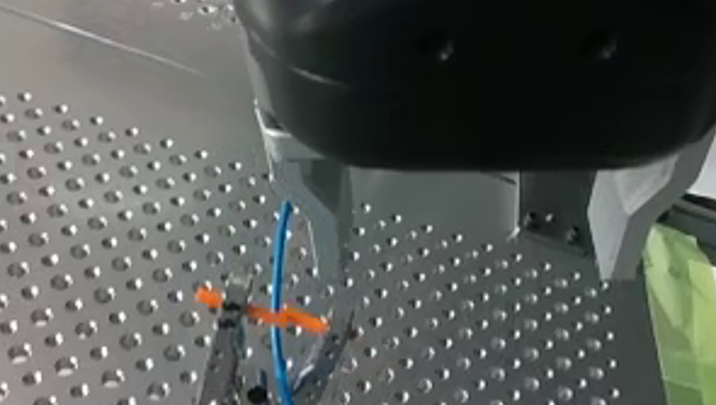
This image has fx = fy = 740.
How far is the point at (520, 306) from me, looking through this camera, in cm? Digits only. 42.5
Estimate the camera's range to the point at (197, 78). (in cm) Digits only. 48.6
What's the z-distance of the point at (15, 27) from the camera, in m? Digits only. 0.472
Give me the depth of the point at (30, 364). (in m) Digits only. 0.329
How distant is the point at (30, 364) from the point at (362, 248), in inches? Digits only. 6.9
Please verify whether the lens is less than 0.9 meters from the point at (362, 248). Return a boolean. True
